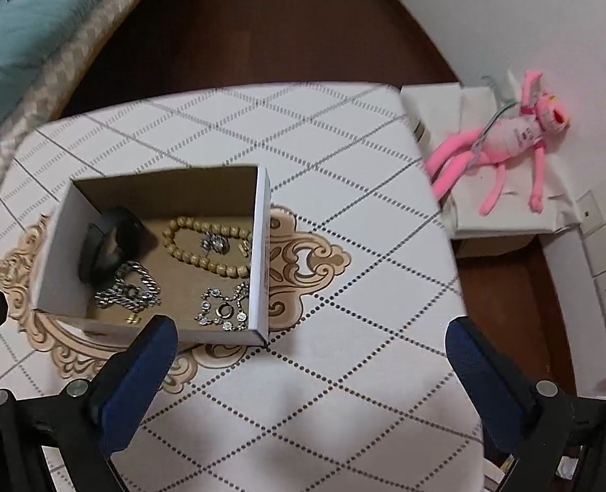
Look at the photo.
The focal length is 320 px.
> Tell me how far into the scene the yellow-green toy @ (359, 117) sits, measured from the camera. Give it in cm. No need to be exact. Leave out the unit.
Not visible.
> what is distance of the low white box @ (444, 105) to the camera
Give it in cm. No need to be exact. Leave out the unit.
68
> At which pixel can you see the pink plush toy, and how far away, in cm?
(505, 143), 59 cm
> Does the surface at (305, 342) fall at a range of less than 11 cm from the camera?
No.
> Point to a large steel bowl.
Not found.
